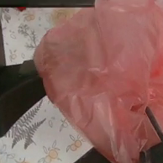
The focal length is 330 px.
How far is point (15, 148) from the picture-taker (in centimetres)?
48.1

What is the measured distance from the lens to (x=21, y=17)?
0.524m

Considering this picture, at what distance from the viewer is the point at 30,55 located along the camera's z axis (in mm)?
505

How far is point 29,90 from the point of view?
204mm

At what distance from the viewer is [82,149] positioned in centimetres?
45.2

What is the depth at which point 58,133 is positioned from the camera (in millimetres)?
467

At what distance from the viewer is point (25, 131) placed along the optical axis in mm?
481
